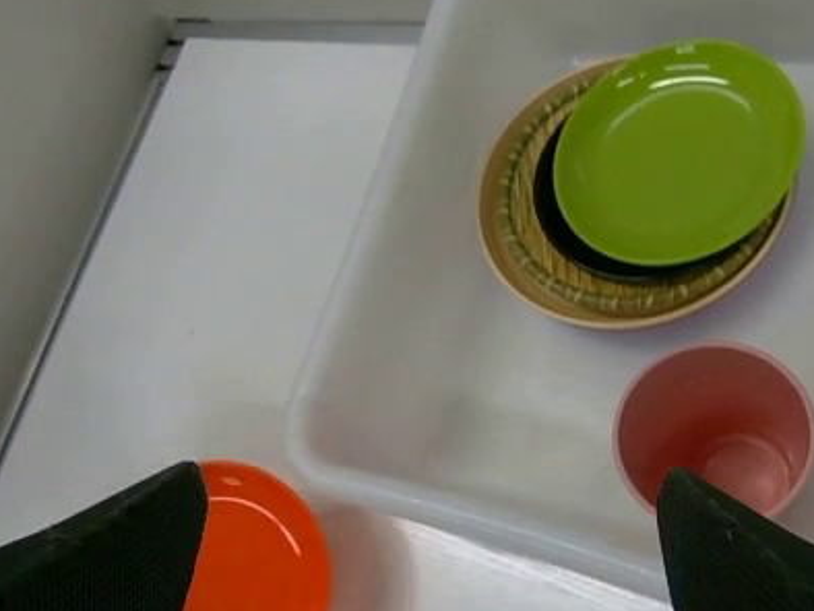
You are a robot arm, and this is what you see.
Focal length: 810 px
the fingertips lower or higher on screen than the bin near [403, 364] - lower
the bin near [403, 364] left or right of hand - left
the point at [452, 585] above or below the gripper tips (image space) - below
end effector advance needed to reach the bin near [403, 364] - 26 centimeters
